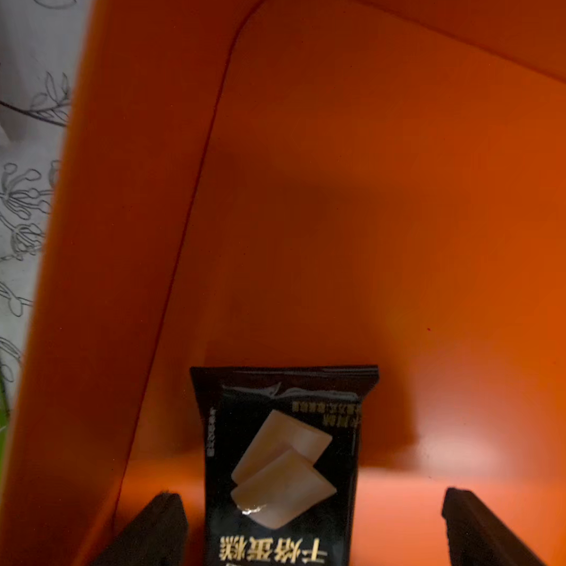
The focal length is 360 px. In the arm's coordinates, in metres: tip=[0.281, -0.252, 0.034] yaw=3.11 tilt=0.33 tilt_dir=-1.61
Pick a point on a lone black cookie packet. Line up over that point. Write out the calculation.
Lone black cookie packet: pixel (281, 468)
Spot straight below the gripper: (306, 494)
Offset right in the picture ≈ -0.007 m
Offset up in the picture ≈ 0.007 m
Picture right, in the arm's axes = (cos(yaw), sin(yaw)) = (cos(3.11), sin(3.11)) = (-1.000, 0.032)
Picture up, in the arm's axes = (-sin(yaw), cos(yaw)) = (-0.032, -1.000)
Move = offset right × picture right + offset up × picture up = -0.007 × (-1.000, 0.032) + 0.007 × (-0.032, -1.000) = (0.007, -0.007) m
New position = tip + move = (0.281, -0.252) + (0.007, -0.007) = (0.288, -0.259) m
Length of the move = √(0.007² + (-0.007)²) = 0.010 m
Lined up to begin with (within 0.02 m)? 0.010 < 0.02, so yes
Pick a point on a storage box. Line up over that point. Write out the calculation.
Storage box: pixel (509, 231)
Spot straight below the gripper: (306, 494)
Offset right in the picture ≈ 0.059 m
Offset up in the picture ≈ 0.068 m
Picture right, in the arm's axes = (cos(yaw), sin(yaw)) = (cos(3.11), sin(3.11)) = (-1.000, 0.032)
Picture up, in the arm's axes = (-sin(yaw), cos(yaw)) = (-0.032, -1.000)
Move = offset right × picture right + offset up × picture up = 0.059 × (-1.000, 0.032) + 0.068 × (-0.032, -1.000) = (-0.061, -0.066) m
New position = tip + move = (0.281, -0.252) + (-0.061, -0.066) = (0.220, -0.318) m
Length of the move = √((-0.061)² + (-0.066)²) = 0.090 m
Lined up to begin with (within 0.02 m)? 0.090 ≥ 0.02, so no
